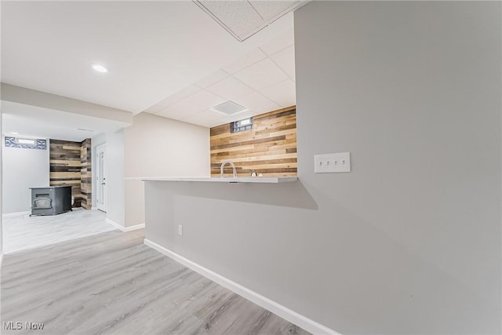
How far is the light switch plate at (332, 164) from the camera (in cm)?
138.4
